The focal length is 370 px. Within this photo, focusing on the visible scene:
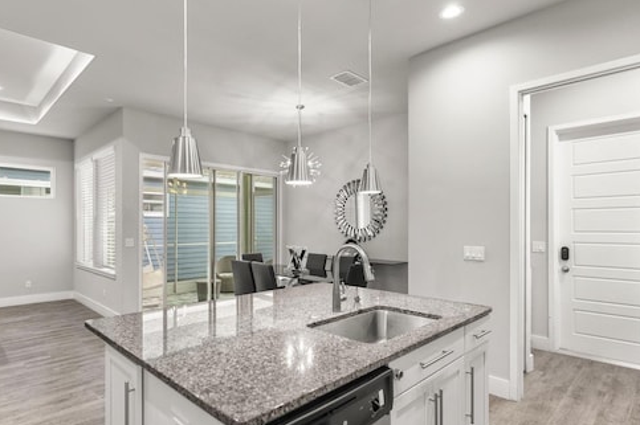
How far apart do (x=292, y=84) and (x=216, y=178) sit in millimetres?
2430

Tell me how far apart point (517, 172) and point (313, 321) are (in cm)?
209

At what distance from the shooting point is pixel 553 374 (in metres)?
3.56

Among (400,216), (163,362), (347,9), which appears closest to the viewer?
(163,362)

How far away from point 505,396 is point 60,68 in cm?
554

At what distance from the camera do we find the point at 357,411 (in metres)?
1.23

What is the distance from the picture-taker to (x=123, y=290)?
469 cm

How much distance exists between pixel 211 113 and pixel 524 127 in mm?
3820

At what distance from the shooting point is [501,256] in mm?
3055

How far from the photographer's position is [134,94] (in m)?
4.36

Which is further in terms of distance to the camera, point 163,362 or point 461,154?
point 461,154

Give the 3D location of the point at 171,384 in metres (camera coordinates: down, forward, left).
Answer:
(0.53, 1.10, 0.46)

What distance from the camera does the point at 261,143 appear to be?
6.66m

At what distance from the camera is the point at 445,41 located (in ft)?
11.1

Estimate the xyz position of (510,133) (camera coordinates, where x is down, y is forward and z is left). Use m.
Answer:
(-0.60, 3.04, -1.43)

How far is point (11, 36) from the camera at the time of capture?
3373 millimetres

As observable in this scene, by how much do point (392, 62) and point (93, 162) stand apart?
4.70 metres

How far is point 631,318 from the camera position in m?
3.88

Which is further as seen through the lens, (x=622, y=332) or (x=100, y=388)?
(x=622, y=332)

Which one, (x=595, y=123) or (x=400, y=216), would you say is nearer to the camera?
(x=595, y=123)

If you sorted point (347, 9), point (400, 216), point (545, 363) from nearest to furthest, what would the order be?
point (347, 9) < point (545, 363) < point (400, 216)

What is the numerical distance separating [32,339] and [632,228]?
6494mm

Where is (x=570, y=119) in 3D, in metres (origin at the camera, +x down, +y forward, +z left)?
(-0.93, 4.12, -2.51)
